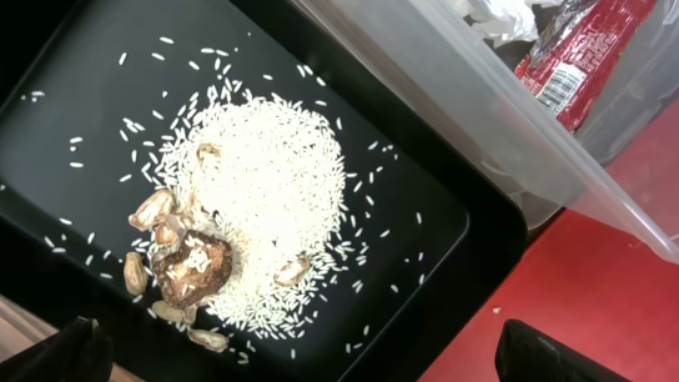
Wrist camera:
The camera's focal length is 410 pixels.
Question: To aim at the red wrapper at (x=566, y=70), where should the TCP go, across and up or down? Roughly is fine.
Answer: 15 cm right / 4 cm up

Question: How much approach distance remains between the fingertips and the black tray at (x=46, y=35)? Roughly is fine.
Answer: approx. 14 cm

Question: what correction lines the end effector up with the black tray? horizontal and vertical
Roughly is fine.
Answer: 13 cm left / 6 cm up

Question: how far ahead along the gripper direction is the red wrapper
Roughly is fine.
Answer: approx. 16 cm

